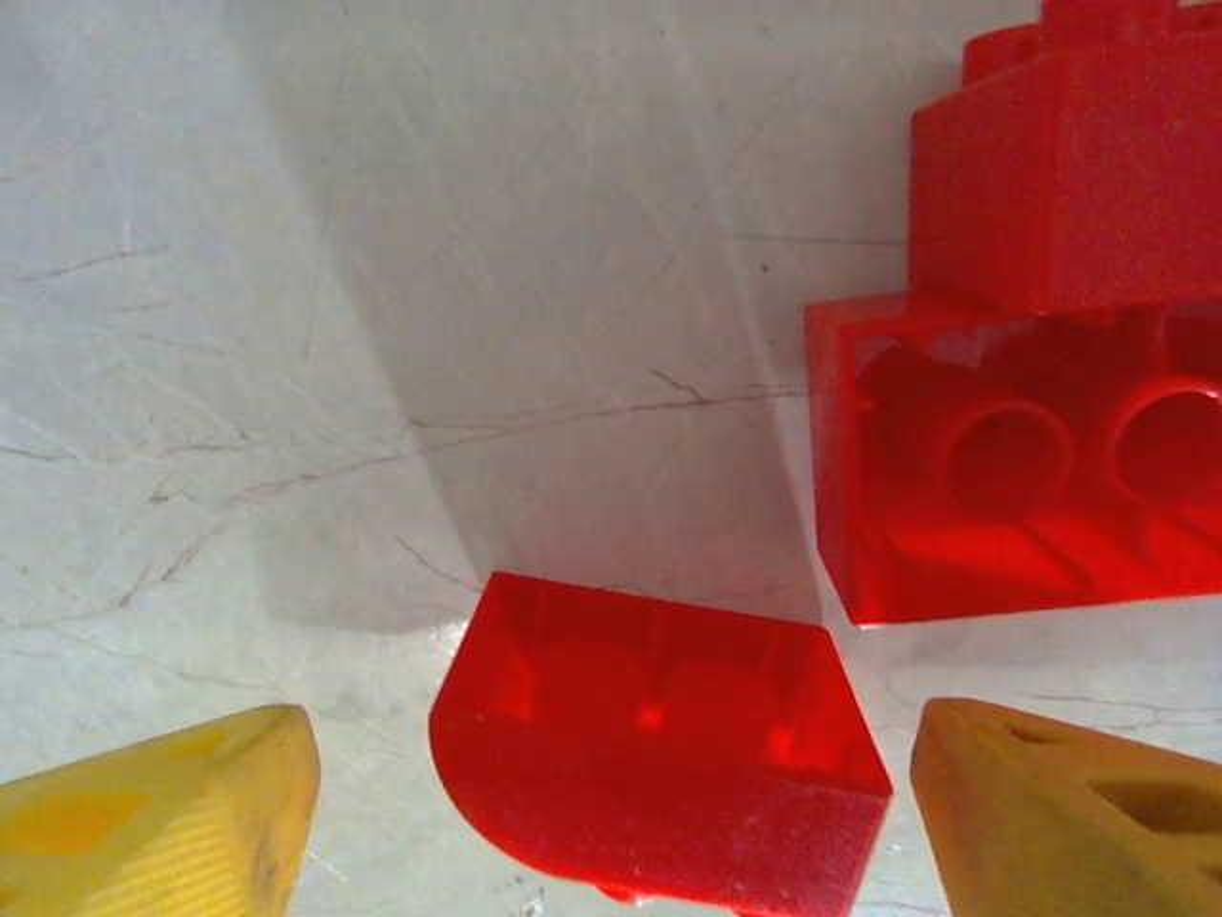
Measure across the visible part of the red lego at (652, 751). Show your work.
Actual size ≈ 4.8 cm
Endpoints: (430, 714), (893, 792)
Size in pixels = sqrt((893 - 430)^2 + (792 - 714)^2) = 470 px
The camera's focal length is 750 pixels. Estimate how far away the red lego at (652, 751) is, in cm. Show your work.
Distance = focal length * actual size / size in pixels = 750 * 4.8 / 470 = 7.7 cm
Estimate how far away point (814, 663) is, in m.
0.096
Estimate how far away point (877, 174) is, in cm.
8.5
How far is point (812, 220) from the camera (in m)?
0.087
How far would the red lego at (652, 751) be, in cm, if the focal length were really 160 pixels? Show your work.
Distance = focal length * actual size / size in pixels = 160 * 4.8 / 470 = 1.6 cm
